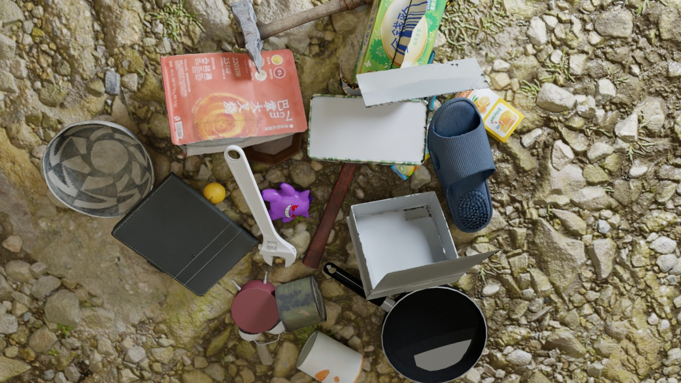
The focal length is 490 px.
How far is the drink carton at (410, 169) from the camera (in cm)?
88.6
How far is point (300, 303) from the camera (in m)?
0.878
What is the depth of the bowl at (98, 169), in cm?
86.0
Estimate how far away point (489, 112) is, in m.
0.853
